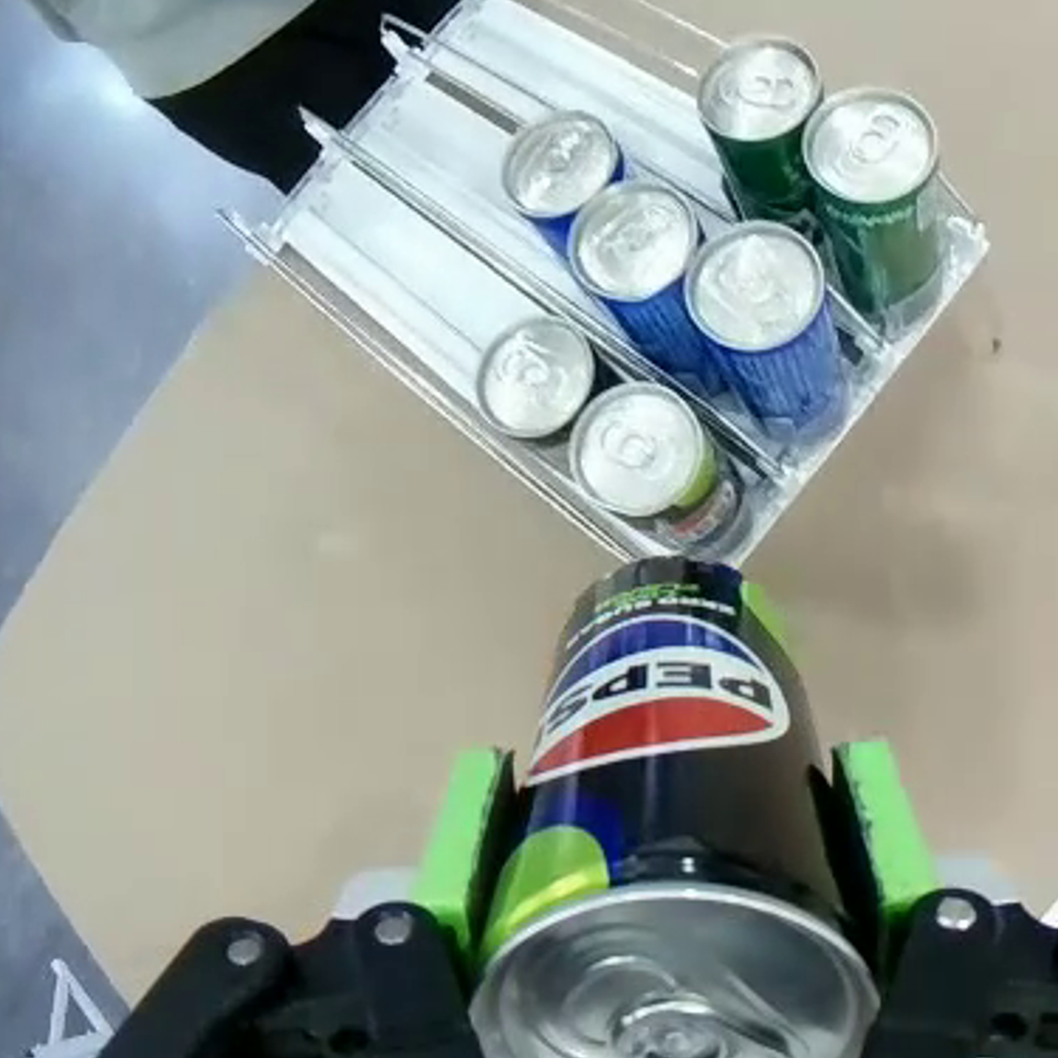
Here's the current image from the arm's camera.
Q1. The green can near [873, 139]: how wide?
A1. 4.4 centimeters, roughly.

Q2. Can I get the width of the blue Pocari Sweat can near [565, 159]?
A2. 4.8 centimeters

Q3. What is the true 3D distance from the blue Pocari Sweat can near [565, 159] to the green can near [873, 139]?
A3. That's roughly 12.6 centimeters.

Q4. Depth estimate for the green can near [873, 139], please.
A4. About 37.3 centimeters.

